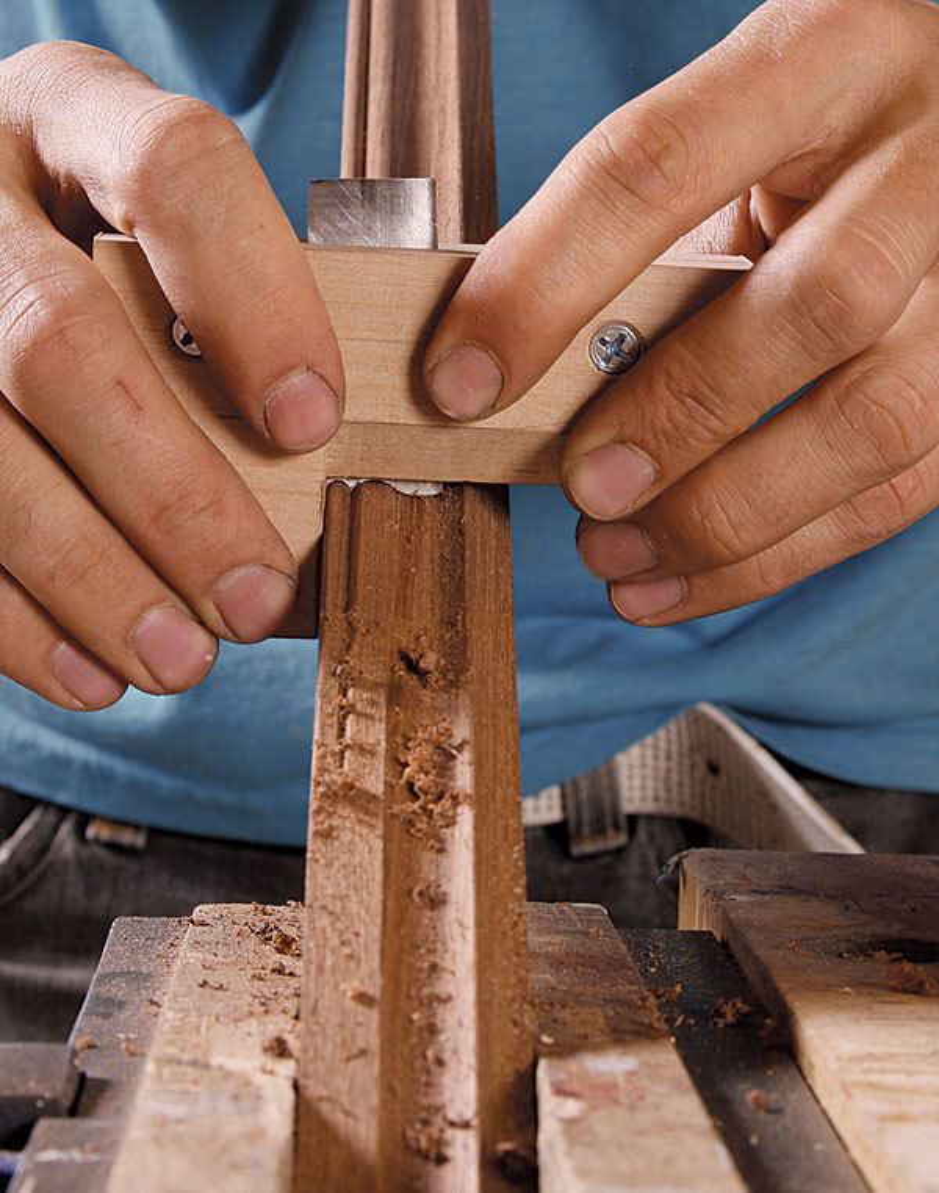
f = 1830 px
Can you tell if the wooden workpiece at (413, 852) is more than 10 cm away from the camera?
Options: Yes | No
Yes
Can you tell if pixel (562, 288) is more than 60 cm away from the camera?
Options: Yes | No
No
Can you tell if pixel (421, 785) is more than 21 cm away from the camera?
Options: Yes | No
Yes
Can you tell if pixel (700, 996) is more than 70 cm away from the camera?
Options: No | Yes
No
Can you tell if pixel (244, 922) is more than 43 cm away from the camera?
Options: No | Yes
No
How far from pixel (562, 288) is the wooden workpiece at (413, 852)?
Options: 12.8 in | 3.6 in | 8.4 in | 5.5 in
3.6 in
